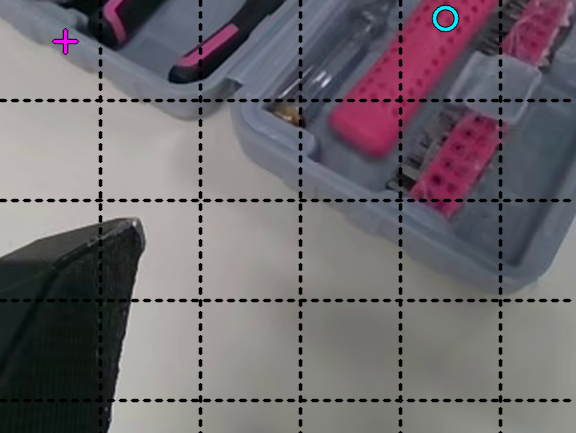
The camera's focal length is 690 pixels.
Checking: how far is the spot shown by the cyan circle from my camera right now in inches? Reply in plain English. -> About 10.0 inches.
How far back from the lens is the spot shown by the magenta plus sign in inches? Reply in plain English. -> Roughly 10.1 inches.
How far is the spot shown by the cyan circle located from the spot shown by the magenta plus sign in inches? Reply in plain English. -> ~5.6 inches
